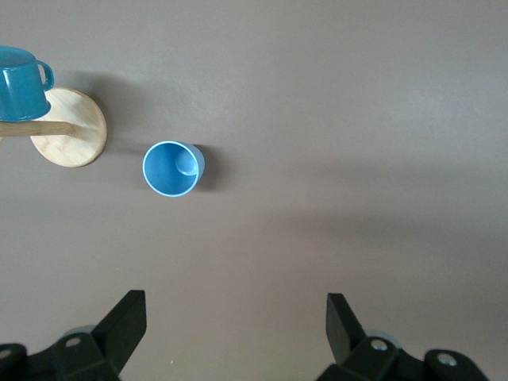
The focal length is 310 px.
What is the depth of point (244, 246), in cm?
55.7
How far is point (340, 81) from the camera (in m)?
0.49
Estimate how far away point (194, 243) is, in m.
0.56
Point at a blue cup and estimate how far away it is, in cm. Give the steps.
Position in the image: (24, 102)
Opposite edges: (26, 51), (26, 120)
Size in the image = 120 - 51 = 69 px
Physical size ≈ 8.5 cm
Distance from the camera = focal length * physical size / size in the image = 310 * 8.5 / 69 = 38.2 cm
